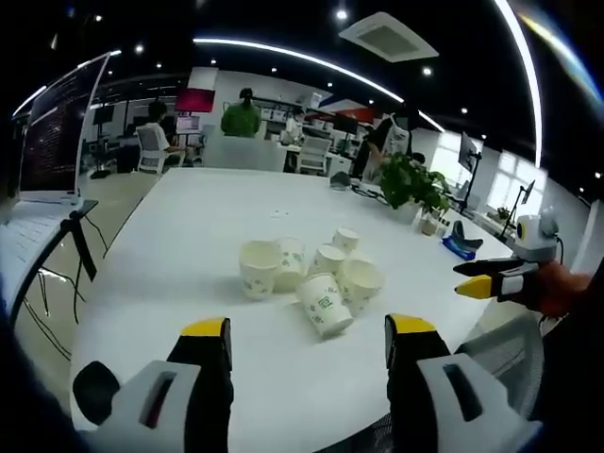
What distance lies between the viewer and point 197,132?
2328 millimetres

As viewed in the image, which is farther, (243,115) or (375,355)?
(243,115)

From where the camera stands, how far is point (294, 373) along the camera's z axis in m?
0.21

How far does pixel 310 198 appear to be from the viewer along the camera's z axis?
870mm

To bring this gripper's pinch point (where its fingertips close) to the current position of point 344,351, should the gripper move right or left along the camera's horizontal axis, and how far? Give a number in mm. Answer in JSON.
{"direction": "right", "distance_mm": 62}

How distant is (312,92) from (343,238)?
5645 millimetres

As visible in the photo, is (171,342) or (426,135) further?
(426,135)

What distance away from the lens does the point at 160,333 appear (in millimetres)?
202

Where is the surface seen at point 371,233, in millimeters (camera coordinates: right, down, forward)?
(228, 26, 671)

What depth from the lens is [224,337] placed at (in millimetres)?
82

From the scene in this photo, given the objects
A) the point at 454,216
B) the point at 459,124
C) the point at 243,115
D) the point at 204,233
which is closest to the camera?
the point at 204,233

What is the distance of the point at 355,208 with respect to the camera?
2.916 ft

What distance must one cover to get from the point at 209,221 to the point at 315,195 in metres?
0.53

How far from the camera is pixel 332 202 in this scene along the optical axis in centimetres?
89.3

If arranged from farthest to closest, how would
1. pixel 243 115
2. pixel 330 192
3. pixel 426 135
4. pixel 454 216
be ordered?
pixel 426 135
pixel 243 115
pixel 454 216
pixel 330 192

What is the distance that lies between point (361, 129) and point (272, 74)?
10.291ft

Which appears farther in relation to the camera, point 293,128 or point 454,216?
point 293,128

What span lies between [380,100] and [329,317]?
658.6cm

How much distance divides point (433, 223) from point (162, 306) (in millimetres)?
995

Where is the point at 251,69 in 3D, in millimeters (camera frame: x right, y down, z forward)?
(-1340, -3842, 3639)

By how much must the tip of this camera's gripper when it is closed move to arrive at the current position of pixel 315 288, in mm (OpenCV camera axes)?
(17, 45, 172)

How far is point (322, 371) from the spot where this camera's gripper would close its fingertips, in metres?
0.18

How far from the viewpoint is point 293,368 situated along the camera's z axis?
0.22 metres

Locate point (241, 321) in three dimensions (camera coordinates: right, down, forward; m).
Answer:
(-0.101, 0.148, 0.273)

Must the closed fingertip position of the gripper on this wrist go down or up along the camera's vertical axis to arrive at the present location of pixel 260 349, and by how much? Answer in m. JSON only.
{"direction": "down", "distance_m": 0.124}

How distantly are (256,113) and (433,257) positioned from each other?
2389 millimetres

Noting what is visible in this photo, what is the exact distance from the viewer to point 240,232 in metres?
0.50
